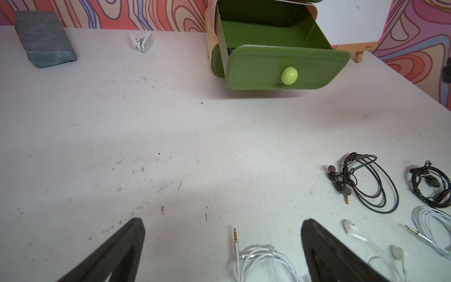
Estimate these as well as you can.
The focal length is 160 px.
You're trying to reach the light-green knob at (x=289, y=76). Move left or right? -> The answer is right.
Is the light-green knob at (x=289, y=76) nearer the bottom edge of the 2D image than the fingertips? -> No.
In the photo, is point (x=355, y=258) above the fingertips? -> No.
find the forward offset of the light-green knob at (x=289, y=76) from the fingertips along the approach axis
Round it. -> Roughly 19 cm ahead of the tips.
